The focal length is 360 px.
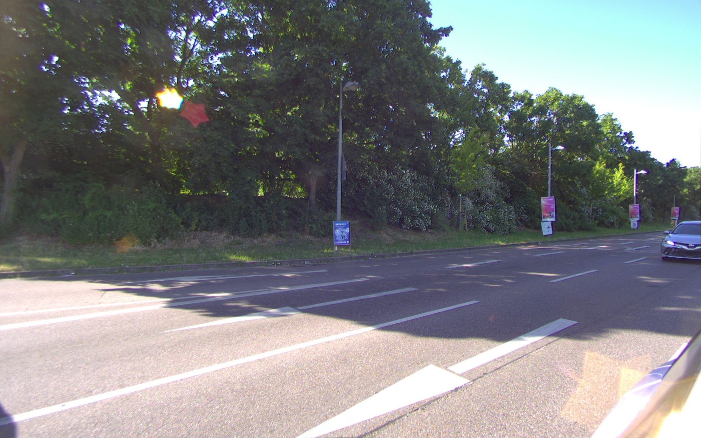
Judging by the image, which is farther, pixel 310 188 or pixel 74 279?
pixel 310 188

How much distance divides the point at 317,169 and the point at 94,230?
790 centimetres

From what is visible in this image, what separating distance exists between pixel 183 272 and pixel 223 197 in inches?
240

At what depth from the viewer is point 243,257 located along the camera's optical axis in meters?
11.2

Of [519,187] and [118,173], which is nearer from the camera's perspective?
[118,173]

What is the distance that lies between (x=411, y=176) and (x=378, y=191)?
3.78m

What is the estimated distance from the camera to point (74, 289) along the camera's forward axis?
23.5 feet

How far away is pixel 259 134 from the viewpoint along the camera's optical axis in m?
13.1

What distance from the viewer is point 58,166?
577 inches

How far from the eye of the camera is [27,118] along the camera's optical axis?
400 inches

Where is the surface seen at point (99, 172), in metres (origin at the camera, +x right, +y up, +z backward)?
(-9.45, 1.58, -13.91)

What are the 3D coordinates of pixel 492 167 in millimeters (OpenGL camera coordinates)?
(10531, 3241, -25964)

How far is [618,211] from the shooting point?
1597 inches

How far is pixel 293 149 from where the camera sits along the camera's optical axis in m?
13.4

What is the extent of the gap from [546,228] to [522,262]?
15.2m

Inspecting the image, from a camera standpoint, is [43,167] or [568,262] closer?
[568,262]

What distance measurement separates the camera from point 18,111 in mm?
9327

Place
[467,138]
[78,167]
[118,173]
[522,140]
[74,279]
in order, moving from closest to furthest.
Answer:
[74,279] < [78,167] < [118,173] < [467,138] < [522,140]

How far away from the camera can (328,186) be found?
18.9m

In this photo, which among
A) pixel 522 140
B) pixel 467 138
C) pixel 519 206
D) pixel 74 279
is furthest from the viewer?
pixel 522 140

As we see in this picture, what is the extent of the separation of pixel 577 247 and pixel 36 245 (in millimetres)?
21801

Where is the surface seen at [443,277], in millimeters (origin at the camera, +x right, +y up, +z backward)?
(2430, -1496, -9043)

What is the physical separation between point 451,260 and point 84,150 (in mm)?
14688
